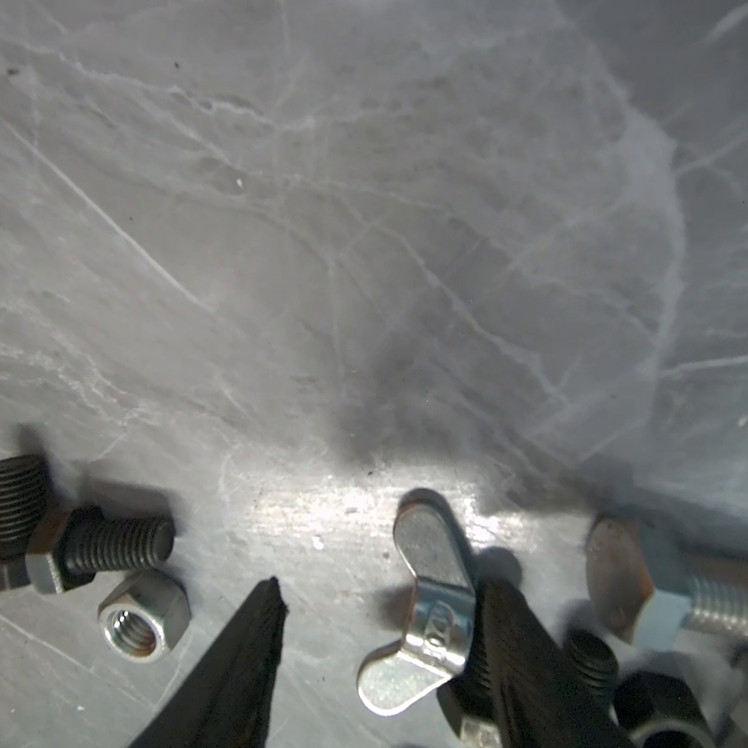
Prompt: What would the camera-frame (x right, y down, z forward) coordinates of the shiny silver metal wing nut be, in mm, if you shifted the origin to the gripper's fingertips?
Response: [7, 26, 18]

